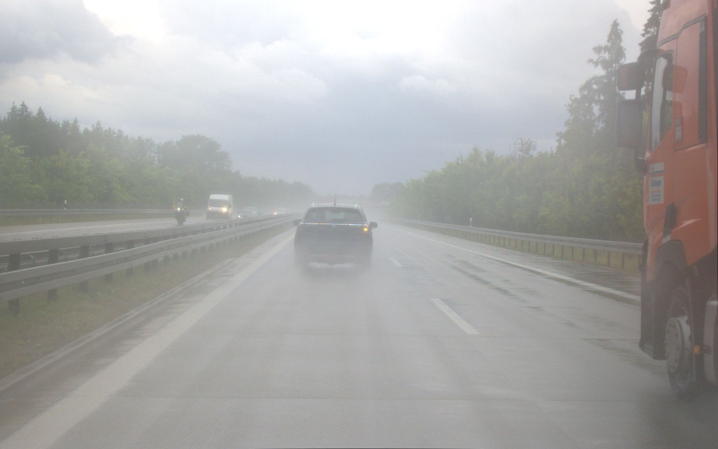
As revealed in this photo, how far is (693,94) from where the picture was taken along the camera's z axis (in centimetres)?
986

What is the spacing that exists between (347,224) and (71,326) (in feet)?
40.1

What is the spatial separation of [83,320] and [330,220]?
463 inches

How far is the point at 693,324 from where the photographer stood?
356 inches

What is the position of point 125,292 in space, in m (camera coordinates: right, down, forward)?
(-3.60, 1.11, 19.90)

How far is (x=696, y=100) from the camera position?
384 inches

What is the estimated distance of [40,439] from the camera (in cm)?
828

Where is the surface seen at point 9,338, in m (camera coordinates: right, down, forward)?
(-3.58, 1.21, 13.22)

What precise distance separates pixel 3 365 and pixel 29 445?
329 cm

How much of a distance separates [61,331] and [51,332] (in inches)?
9.6

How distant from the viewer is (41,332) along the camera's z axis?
46.5 ft

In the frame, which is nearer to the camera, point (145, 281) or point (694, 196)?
point (694, 196)

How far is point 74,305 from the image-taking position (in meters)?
17.0

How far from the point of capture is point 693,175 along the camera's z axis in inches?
378

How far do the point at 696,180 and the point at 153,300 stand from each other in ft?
37.5

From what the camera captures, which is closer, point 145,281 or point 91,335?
point 91,335

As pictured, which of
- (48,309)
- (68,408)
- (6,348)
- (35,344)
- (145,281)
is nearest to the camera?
(68,408)

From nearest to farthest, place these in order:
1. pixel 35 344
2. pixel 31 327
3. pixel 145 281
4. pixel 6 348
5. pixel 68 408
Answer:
pixel 68 408 → pixel 6 348 → pixel 35 344 → pixel 31 327 → pixel 145 281

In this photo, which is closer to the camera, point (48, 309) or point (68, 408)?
point (68, 408)

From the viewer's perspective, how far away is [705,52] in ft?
31.0

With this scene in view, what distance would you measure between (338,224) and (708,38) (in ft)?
56.9

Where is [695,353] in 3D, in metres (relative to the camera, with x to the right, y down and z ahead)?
(2.58, 1.01, 9.78)

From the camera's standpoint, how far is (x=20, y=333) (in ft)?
45.0
